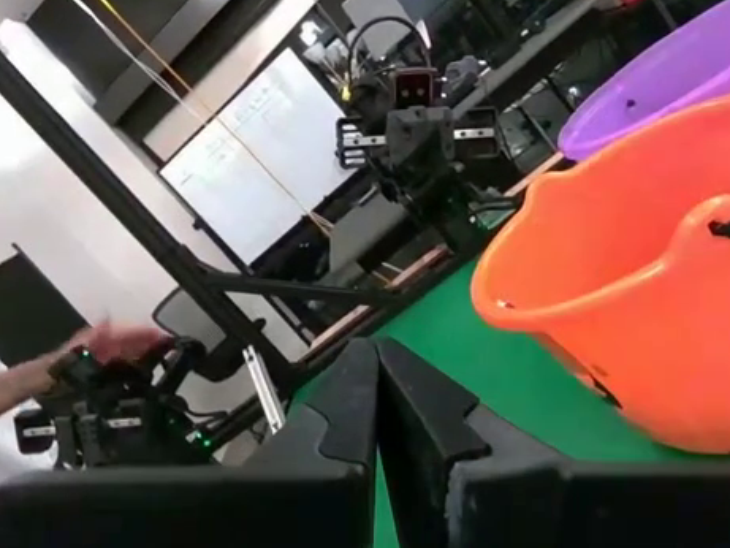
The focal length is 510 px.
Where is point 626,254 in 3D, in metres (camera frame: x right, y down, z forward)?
(0.167, -0.013, 0.341)

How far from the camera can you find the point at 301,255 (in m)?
3.446

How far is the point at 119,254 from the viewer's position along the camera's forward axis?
3.197 m

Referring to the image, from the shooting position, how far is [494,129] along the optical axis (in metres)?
0.599

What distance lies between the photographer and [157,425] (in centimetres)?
84.8

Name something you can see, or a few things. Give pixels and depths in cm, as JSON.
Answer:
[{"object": "orange bucket", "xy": [673, 287], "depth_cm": 20.1}]

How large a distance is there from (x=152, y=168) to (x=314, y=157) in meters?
1.067

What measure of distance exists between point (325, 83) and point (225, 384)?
2038 mm

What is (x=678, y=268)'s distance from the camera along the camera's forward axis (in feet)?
0.644

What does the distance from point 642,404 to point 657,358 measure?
0.133ft

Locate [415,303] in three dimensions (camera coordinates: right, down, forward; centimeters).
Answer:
(7.3, 4.3, 77.0)

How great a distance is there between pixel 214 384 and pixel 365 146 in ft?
10.005

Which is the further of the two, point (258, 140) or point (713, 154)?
point (258, 140)

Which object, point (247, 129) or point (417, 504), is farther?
point (247, 129)

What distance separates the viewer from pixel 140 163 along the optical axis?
3.245m

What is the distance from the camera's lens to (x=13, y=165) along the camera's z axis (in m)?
2.899

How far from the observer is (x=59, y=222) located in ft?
9.702

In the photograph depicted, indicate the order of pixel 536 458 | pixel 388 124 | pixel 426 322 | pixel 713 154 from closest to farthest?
pixel 536 458 → pixel 713 154 → pixel 388 124 → pixel 426 322
